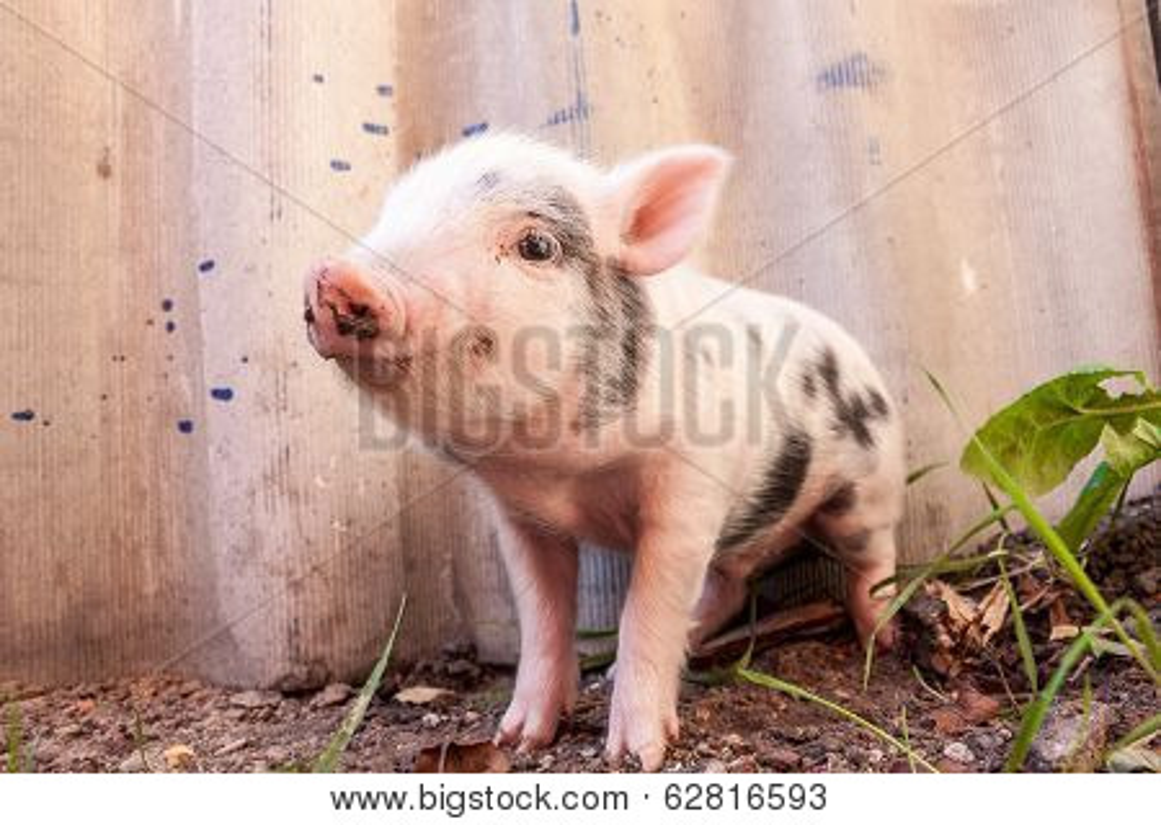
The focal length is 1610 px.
Question: distance from camera to the piglet @ <615, 403>? Report lengths in mm. Roughly is fine. Digits only.
Answer: 649

